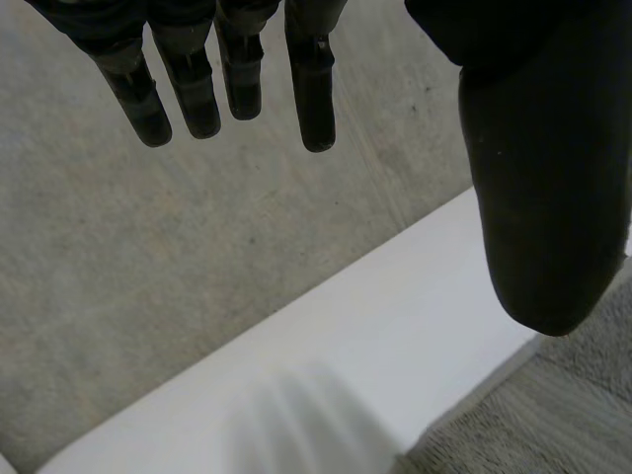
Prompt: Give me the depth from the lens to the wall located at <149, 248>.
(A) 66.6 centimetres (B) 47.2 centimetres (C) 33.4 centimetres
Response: (B) 47.2 centimetres

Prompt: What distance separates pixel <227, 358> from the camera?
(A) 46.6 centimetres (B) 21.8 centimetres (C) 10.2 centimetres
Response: (A) 46.6 centimetres

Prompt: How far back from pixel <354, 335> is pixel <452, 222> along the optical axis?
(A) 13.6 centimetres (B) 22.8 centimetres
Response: (A) 13.6 centimetres

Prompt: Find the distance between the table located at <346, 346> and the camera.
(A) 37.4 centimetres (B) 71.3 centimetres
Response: (A) 37.4 centimetres

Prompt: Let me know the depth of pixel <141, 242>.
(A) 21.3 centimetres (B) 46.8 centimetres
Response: (B) 46.8 centimetres

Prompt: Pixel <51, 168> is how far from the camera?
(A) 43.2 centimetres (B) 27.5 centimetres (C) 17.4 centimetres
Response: (A) 43.2 centimetres

